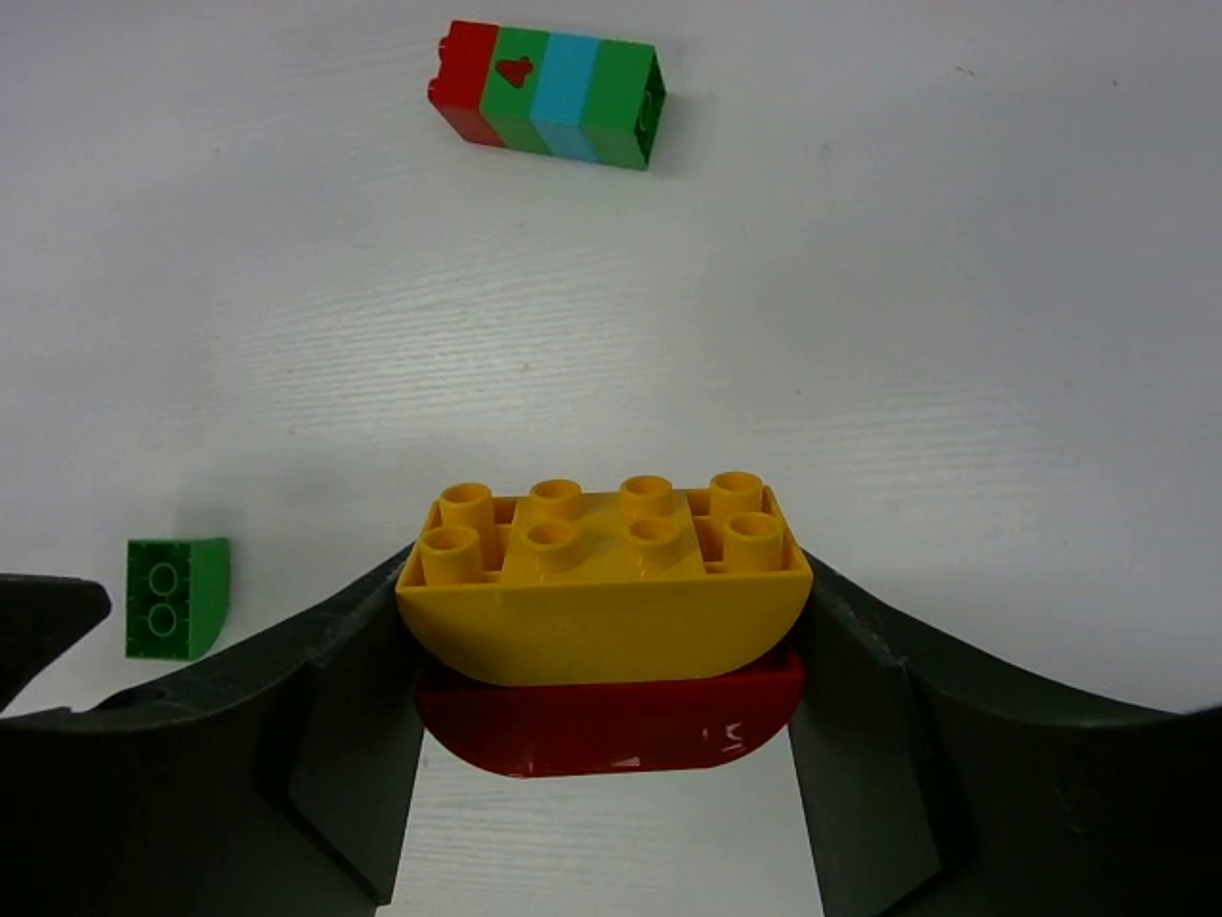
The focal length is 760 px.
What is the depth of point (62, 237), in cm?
33.8
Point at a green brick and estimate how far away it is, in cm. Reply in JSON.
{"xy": [176, 577], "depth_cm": 29.9}
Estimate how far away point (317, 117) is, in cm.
31.2
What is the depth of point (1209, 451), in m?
0.239
